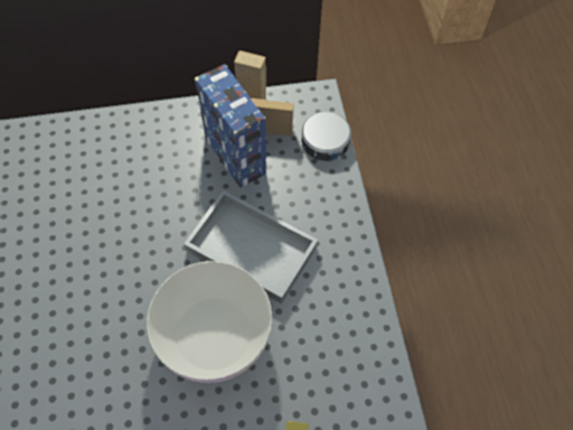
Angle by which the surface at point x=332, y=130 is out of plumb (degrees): 90
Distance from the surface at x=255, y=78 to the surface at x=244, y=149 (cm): 16.6
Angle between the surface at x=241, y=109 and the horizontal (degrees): 0
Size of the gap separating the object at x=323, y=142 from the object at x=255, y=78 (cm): 9.2
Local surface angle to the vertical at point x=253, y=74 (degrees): 0
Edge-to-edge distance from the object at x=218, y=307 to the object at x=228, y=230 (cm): 1.5
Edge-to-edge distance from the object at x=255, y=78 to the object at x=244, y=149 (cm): 5.0
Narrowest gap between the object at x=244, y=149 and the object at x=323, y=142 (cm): 7.9
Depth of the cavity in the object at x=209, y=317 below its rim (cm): 6.7
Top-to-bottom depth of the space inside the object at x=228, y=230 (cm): 2.3
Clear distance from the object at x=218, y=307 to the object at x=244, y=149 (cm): 17.2
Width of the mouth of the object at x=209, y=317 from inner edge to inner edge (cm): 17.2
